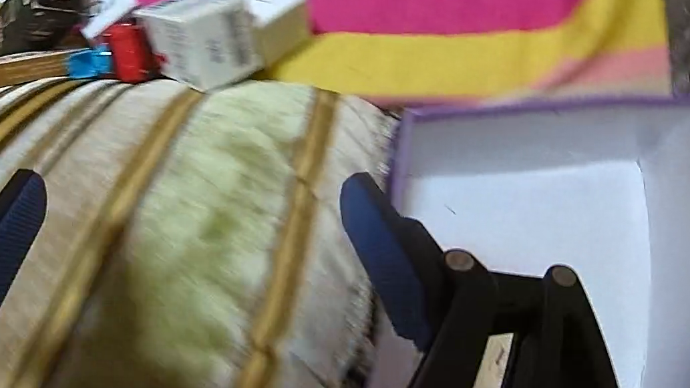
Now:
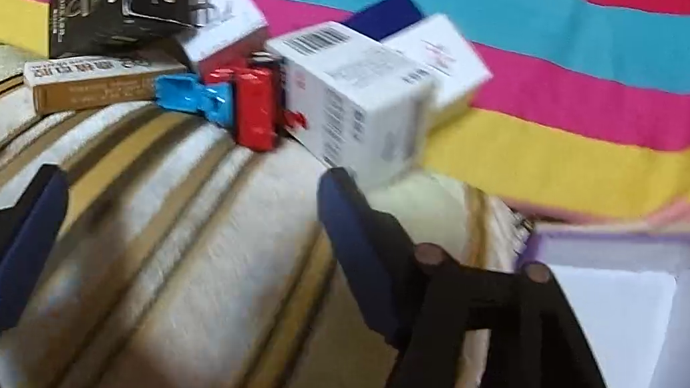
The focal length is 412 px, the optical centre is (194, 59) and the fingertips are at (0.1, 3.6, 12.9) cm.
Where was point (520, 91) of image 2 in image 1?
[366, 15]
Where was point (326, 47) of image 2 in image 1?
[173, 3]
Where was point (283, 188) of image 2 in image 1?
[145, 95]
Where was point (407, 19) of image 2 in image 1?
out of view
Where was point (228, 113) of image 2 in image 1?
[111, 63]
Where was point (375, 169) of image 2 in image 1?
[211, 71]
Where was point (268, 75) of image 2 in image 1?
[130, 27]
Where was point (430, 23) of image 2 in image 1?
out of view
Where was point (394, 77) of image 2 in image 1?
[211, 4]
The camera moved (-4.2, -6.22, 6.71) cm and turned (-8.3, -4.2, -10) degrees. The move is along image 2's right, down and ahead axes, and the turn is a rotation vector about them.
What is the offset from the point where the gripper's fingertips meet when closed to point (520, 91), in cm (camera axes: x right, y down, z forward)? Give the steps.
Same point in image 1: (366, 15)
Lens distortion: too large to triangulate
Depth ≈ 17.5 cm
Right of the camera ≈ 18.0 cm
Down from the camera ≈ 1.8 cm
Offset = (right, down, depth) − fingertips = (18.0, 1.8, 17.5) − (0.1, 3.6, 12.9) = (17.9, -1.8, 4.6) cm
Between the fingers? no
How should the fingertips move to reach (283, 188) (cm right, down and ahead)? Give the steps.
Same point in image 1: (145, 95)
Lens distortion: small
With the camera's turn undone = (145, 95) rotated by (8.3, 4.2, 10) degrees = (175, 29)
Shift in y = 29 − 188 = -159 px
Pixels from centre = 29 − 59 = -30 px
Depth = (focal length × move down − pixels from centre × move ahead) / shift = (412 × (-6.22) − (-30) × 6.71) / (-159) = (-2562.64 − (-201.3)) / (-159) = -2361.34 / (-159) = 14.9 cm
Right of the camera ≈ 3.4 cm
Down from the camera ≈ 4.9 cm
Offset = (right, down, depth) − fingertips = (3.4, 4.9, 14.9) − (0.1, 3.6, 12.9) = (3.3, 1.3, 2.0) cm
Between the fingers? maybe
